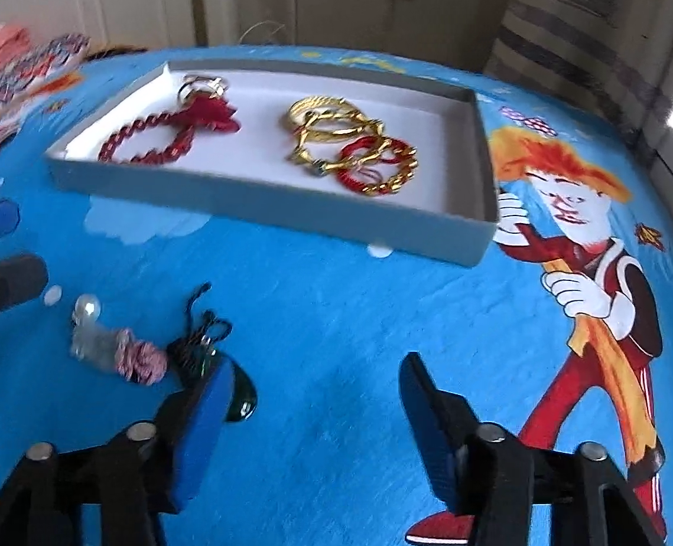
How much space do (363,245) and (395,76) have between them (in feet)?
0.563

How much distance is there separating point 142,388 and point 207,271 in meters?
0.066

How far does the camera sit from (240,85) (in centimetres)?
29.6

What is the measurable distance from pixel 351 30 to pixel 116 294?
854mm

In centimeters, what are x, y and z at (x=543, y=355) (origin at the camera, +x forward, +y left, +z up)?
(15.4, -10.1, -4.0)

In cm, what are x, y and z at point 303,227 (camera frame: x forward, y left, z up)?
(18.8, 1.7, 2.4)

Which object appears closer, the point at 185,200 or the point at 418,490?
the point at 418,490

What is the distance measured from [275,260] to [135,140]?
0.569ft

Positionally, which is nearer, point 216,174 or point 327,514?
point 327,514

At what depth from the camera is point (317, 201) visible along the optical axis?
170 millimetres

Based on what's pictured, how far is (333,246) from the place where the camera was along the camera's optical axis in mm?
187

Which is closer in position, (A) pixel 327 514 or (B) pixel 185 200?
(A) pixel 327 514

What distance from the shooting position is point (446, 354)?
153 mm

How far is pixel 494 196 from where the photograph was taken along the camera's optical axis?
17.0cm

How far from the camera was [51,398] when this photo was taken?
0.408ft

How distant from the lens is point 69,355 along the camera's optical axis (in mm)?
139

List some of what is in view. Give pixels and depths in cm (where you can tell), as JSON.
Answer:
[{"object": "patterned cushion", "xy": [28, 74]}, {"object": "red bead bracelet", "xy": [145, 140]}, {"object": "grey tray", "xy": [254, 199], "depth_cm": 17.8}, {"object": "black cord", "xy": [243, 399]}]

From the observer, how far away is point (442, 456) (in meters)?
0.075
